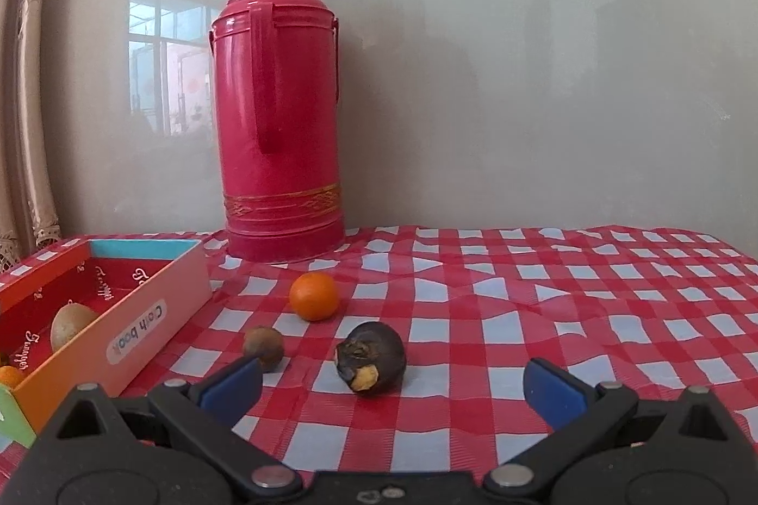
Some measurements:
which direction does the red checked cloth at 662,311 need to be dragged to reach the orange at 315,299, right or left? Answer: Left
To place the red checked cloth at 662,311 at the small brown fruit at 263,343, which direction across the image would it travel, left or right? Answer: Left
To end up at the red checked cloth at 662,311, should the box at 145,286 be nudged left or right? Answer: Right
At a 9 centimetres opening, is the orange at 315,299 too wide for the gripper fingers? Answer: No
